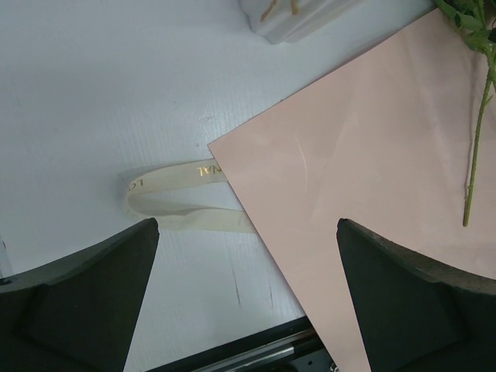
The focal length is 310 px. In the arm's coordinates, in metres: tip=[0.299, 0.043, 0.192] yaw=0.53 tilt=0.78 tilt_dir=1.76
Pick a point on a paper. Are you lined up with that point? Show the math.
Paper: at (367, 146)
Where the gripper would land if lowered vertically: (194, 181)
Error right in the picture ≈ 0.207 m
Error up in the picture ≈ 0.035 m
Picture right, in the arm's axes = (cos(yaw), sin(yaw)) = (cos(0.53), sin(0.53)) = (0.863, 0.506)
Picture up, in the arm's axes = (-sin(yaw), cos(yaw)) = (-0.506, 0.863)
Move = error right · picture right + error up · picture up = 0.207 · (0.863, 0.506) + 0.035 · (-0.506, 0.863) = (0.161, 0.135) m
Target = tip + move = (0.299, 0.043) + (0.161, 0.135) = (0.460, 0.178) m
Distance to move = √(0.161² + 0.135²) = 0.210 m
Lined up (within 0.02 m)? 0.210 ≥ 0.02, so no
